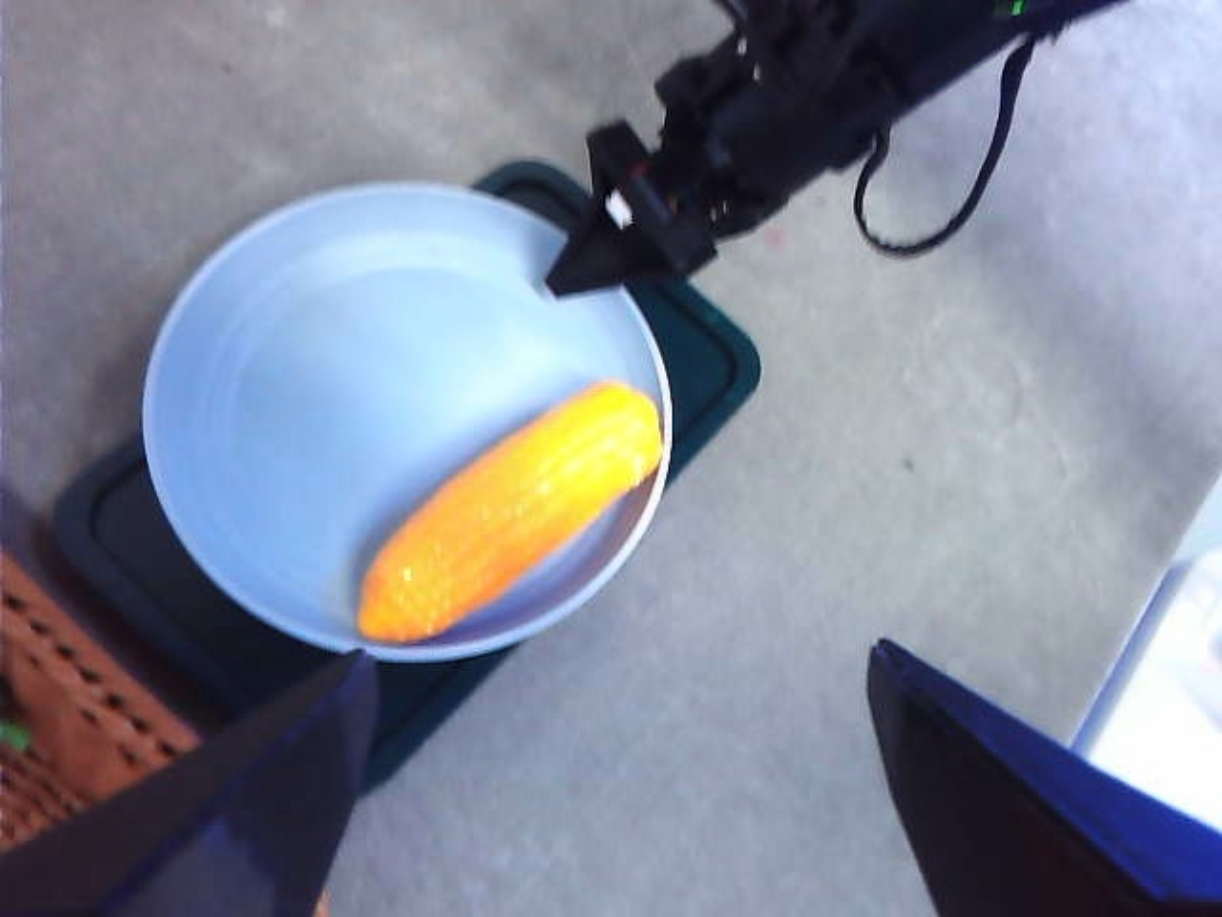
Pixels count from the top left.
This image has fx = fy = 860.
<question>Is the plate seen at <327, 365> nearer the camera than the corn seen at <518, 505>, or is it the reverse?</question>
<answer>corn</answer>
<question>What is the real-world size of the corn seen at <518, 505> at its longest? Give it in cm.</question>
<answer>13.9</answer>
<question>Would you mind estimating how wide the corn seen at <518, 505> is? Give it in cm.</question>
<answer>4.6</answer>
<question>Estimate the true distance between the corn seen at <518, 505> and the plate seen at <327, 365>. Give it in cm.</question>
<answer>11.5</answer>
